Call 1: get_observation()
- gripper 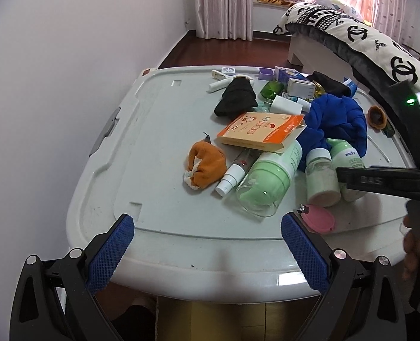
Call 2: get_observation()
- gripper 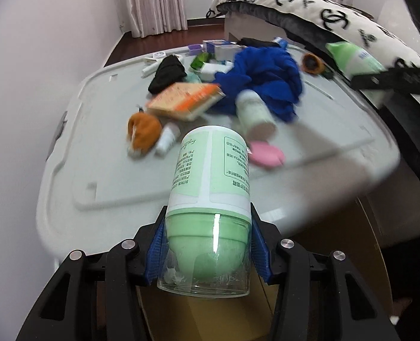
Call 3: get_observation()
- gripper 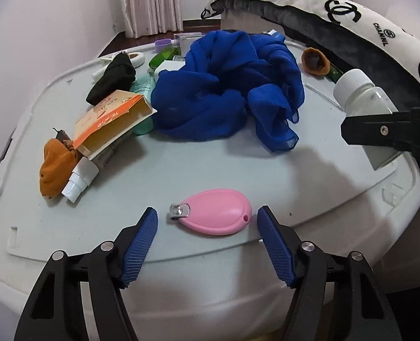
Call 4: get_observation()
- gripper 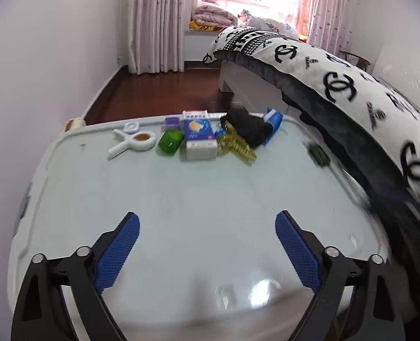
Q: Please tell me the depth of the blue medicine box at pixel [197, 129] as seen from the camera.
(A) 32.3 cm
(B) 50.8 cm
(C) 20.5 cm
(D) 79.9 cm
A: A
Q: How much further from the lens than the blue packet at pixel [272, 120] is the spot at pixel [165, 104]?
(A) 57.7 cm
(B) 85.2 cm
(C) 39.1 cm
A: B
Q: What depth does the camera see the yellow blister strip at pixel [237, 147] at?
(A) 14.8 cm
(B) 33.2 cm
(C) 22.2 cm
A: B
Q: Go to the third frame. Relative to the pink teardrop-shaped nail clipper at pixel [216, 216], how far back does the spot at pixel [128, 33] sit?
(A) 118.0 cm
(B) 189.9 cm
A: A
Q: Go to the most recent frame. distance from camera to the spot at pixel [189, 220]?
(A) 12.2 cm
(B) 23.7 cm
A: B
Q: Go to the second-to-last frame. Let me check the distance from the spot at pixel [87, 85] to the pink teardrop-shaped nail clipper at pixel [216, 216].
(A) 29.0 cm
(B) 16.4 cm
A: A
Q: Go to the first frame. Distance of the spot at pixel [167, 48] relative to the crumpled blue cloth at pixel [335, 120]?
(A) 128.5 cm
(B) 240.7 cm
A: A
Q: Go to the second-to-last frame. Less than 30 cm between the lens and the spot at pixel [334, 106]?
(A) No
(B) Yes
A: B
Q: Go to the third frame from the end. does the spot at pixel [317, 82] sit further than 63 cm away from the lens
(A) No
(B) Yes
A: A
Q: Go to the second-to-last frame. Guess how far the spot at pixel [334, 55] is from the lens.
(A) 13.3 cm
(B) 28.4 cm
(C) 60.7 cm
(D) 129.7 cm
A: B
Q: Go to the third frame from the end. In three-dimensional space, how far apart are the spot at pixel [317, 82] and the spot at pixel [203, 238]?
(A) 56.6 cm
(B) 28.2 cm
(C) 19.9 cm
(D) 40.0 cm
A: D
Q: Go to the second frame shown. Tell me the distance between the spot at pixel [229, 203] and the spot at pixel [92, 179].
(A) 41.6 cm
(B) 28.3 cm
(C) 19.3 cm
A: C
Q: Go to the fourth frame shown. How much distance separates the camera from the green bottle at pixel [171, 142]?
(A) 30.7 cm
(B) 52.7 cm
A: A
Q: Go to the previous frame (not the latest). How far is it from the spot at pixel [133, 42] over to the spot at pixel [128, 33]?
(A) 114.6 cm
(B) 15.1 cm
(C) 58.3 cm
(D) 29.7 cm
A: B
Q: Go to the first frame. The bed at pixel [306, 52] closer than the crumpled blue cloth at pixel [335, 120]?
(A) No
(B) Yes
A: A
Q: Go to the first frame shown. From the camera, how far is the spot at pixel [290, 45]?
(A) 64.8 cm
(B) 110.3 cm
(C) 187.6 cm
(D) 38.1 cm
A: B
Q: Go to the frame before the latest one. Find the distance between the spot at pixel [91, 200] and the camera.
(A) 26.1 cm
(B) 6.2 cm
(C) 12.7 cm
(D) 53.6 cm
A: C
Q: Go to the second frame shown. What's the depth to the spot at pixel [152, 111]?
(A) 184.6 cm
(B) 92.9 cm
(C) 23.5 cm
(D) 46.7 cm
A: C
